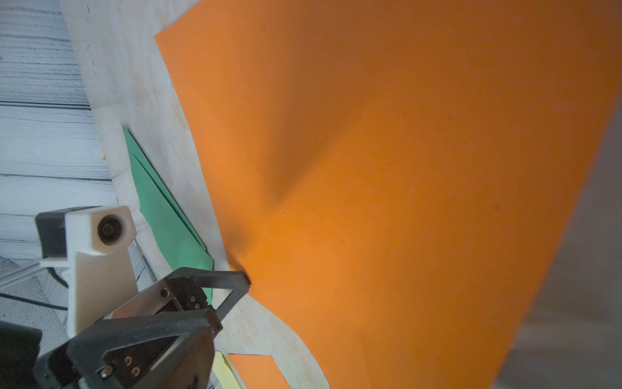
What is the vertical displacement of the stray orange sheet at x=258, y=370 from the gripper axis in the end effector's frame? -> down: 198 mm
The green sheet at x=180, y=243 is how far from the camera? -> ~291 mm
what sideways move puts the gripper in line with the green sheet at x=180, y=243? -> left: 172 mm
gripper to the stray orange sheet at x=258, y=370: go left or go right? -> left
what's the forward distance to the stray orange sheet at x=258, y=370 from the fingertips along the gripper's axis -> ~88 mm
